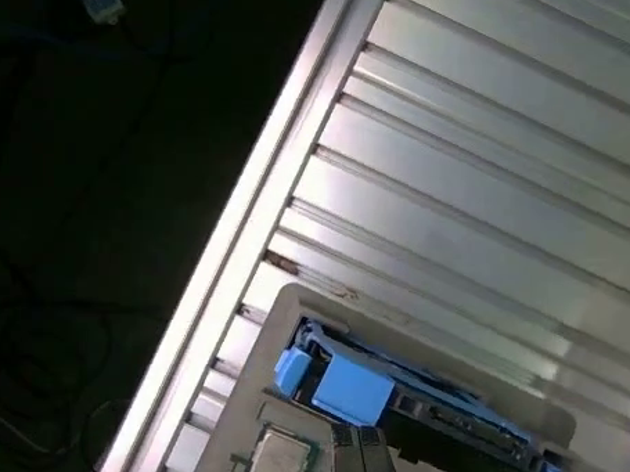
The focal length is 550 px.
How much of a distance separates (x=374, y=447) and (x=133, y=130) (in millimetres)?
1174

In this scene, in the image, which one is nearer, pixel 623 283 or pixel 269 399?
pixel 269 399

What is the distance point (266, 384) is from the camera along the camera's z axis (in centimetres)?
35.7

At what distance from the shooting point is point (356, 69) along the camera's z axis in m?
0.378

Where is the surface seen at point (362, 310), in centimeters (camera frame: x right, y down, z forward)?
(3.2, 5.1, 37.3)

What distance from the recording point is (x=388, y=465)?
13.2 centimetres

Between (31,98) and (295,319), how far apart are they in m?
1.099

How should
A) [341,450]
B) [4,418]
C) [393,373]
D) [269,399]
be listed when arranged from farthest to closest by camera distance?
[4,418]
[269,399]
[393,373]
[341,450]

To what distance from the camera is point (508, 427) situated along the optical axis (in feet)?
0.801

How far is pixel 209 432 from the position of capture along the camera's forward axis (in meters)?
0.364

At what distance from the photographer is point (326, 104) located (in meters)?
0.375

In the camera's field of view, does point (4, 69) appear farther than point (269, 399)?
Yes

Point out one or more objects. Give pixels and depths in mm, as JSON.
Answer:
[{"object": "grey holder", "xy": [291, 314], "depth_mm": 356}, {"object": "small square chip", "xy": [277, 454], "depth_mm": 343}, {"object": "ribbed metal table", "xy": [542, 148], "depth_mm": 377}, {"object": "disk", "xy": [356, 386], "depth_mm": 208}]

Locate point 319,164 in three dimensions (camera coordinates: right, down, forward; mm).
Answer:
(3, -49, 373)

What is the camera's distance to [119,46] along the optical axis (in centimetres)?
120.9

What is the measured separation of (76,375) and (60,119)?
56.0cm

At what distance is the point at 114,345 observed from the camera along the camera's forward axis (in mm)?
1186

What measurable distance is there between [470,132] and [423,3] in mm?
96
